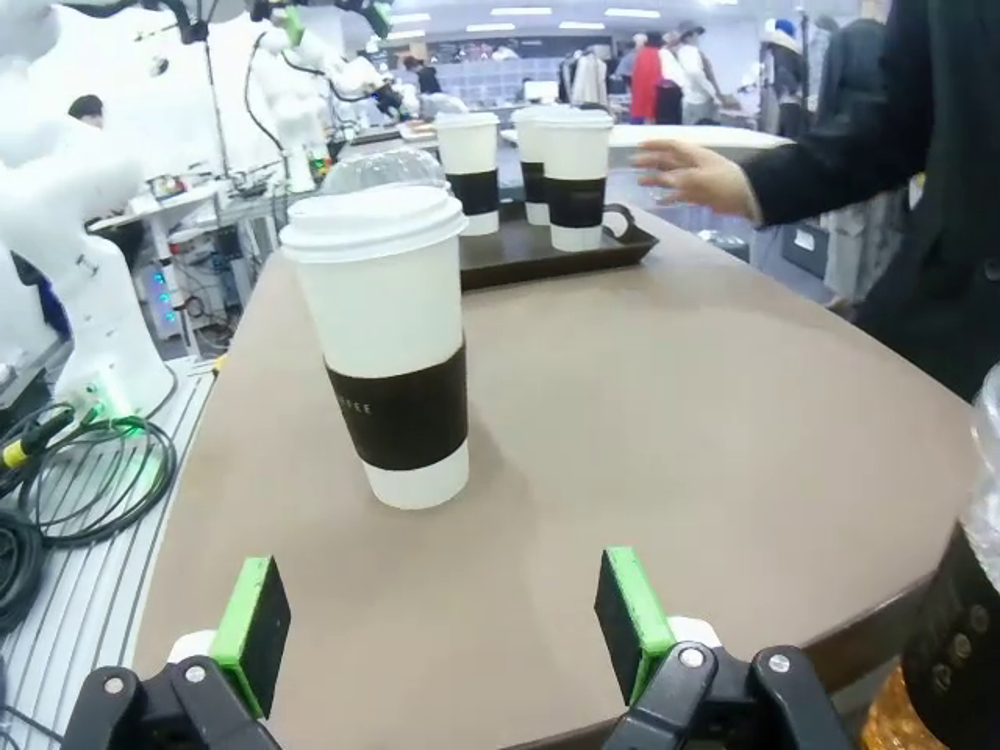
Verify: width of the white paper cup > 20 centimeters?
No

Depth of the white paper cup from the viewer? No need to be exact.
The depth is 26 centimeters.

